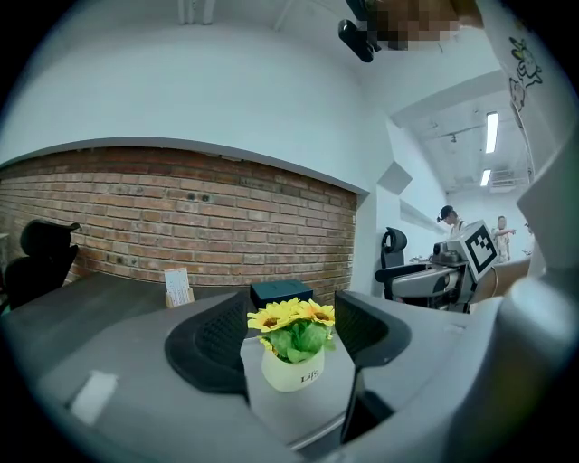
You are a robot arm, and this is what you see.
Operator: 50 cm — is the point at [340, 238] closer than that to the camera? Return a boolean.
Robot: false
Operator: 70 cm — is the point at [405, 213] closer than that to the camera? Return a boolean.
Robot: false
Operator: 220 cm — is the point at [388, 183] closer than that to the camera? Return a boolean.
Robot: true
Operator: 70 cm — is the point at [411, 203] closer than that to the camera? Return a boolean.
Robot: false
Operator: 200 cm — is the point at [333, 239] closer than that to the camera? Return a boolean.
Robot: true
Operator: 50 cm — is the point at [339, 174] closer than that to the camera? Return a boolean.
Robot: false
